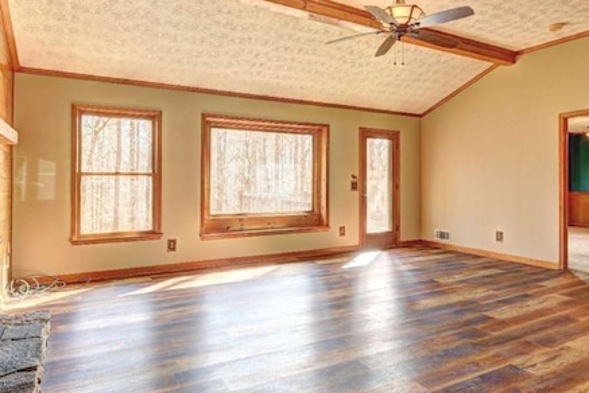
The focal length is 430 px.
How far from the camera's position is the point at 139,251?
521cm

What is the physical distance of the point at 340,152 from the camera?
6636 mm

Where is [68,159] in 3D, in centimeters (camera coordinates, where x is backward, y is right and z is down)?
(-483, -251, -42)

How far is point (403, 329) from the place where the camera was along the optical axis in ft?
11.2

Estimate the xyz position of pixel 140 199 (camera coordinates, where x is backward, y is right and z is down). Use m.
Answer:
(-5.32, -1.87, 0.03)

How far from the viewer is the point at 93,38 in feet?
14.0

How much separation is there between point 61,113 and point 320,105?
11.2 feet

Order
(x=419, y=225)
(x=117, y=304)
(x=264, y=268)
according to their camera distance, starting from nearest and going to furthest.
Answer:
(x=117, y=304)
(x=264, y=268)
(x=419, y=225)

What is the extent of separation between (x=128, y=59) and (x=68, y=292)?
2.52 m

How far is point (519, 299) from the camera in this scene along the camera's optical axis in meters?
4.22

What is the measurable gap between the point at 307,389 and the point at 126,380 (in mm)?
1062

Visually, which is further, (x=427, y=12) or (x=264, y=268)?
(x=264, y=268)

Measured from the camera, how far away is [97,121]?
5.04 meters

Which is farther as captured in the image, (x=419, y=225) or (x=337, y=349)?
(x=419, y=225)

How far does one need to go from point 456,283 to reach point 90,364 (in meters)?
3.69

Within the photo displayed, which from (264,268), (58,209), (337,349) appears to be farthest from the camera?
(264,268)

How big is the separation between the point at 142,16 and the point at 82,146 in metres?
1.75

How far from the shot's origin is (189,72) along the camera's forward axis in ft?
16.6

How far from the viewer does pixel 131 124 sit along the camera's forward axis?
5207mm

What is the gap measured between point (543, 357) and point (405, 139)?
15.9 ft

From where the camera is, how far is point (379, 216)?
283 inches

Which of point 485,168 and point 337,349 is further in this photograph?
point 485,168

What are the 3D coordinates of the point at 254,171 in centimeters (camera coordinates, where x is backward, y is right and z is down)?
(-617, -57, -36)
